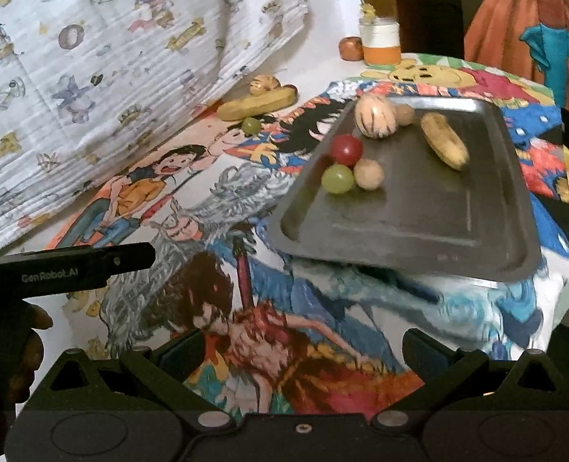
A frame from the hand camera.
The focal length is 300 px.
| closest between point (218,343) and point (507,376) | point (507,376) |
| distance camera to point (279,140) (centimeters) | 36.4 |
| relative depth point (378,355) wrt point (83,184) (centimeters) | -19.5 |
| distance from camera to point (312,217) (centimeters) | 24.9 |
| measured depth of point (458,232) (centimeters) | 19.6 |
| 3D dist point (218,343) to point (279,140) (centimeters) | 26.0 |
